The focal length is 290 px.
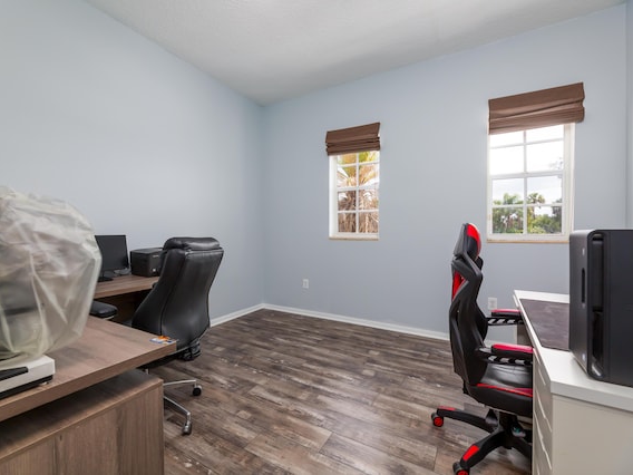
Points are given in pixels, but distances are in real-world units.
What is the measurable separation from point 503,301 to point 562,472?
7.53ft

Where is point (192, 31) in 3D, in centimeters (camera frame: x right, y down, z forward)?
(-116, -190, 261)

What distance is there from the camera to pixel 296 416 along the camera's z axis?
1808mm

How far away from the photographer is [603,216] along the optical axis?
2.58m

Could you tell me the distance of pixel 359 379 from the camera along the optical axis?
7.47 feet

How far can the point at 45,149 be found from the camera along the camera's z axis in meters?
2.04

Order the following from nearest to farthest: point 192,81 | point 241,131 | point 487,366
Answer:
1. point 487,366
2. point 192,81
3. point 241,131

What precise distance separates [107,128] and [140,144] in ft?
0.99

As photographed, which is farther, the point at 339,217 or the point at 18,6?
the point at 339,217

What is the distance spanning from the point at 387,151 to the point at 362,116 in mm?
547

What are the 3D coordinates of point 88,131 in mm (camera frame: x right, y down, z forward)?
(-1910, -887, 2300)

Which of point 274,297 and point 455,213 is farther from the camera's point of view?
point 274,297

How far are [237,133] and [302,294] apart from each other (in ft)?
7.75

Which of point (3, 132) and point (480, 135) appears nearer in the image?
point (3, 132)

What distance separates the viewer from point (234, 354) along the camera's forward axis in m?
2.66

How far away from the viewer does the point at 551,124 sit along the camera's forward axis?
2.67 m

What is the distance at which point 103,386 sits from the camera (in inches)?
35.1

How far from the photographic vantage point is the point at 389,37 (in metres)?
2.78

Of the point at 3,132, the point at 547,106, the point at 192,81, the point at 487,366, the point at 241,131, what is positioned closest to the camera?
the point at 487,366

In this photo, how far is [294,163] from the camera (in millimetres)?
4008

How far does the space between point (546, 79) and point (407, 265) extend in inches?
83.3

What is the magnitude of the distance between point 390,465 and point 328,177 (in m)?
3.01

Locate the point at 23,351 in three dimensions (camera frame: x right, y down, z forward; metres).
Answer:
(-0.72, 0.28, 0.67)
